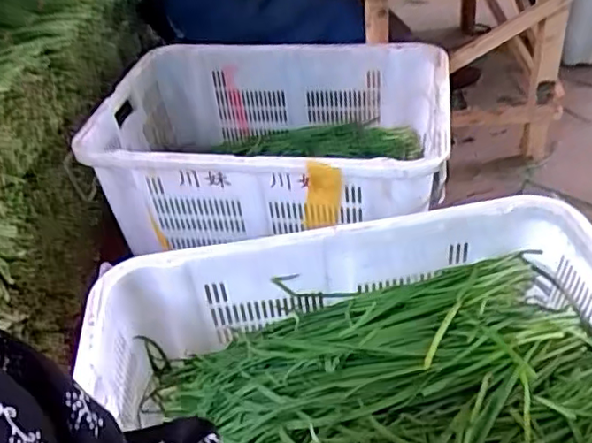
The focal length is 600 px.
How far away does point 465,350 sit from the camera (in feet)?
2.561

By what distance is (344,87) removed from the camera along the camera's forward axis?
139.1 centimetres

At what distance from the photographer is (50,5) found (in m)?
1.258

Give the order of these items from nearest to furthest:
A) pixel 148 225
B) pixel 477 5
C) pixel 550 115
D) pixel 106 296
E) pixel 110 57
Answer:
pixel 106 296, pixel 148 225, pixel 110 57, pixel 550 115, pixel 477 5

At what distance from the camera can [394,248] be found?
87.2cm

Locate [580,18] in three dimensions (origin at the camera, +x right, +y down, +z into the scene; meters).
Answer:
(0.949, -0.680, 1.989)

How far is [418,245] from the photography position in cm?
87.4

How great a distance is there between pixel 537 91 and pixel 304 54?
2.062ft

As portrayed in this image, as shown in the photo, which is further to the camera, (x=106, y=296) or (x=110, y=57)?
(x=110, y=57)

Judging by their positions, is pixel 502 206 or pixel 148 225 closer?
pixel 502 206

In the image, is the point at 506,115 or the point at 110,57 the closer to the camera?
the point at 110,57

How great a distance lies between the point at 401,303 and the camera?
2.834ft

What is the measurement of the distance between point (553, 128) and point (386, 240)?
976 millimetres

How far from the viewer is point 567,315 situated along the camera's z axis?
81.6cm

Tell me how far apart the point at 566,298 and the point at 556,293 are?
17 millimetres

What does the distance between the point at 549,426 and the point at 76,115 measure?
1.026 metres

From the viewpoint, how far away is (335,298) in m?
0.915

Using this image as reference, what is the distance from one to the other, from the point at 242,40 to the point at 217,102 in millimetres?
155

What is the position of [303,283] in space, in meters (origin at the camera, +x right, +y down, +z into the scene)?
(0.010, 0.091, 0.881)

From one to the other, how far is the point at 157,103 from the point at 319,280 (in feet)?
2.209

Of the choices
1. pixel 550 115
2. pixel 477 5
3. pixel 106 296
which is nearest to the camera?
pixel 106 296

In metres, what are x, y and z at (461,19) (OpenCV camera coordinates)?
(0.624, -0.761, 2.252)

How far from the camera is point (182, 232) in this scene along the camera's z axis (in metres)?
1.184
